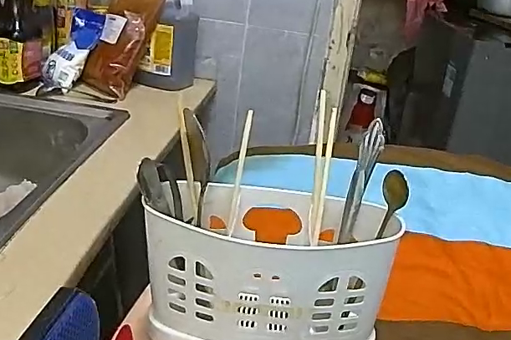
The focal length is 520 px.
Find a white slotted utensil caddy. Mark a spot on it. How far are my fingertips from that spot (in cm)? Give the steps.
Where the fingertips would meet: pixel (311, 283), depth ≈ 13.1 cm
White slotted utensil caddy: pixel (229, 298), depth ≈ 35.3 cm
Ahead = object depth − fingertip depth = 35.3 − 13.1 = 22.2 cm
Right of the fingertips ≈ -5.9 cm
Down from the fingertips ≈ 7.2 cm
Total distance = √(ahead² + right² + down²) = √(22.2² + (-5.9)² + 7.2²) = 24.1 cm
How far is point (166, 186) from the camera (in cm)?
37.4
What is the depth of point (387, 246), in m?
0.350
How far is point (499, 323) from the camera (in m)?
0.467
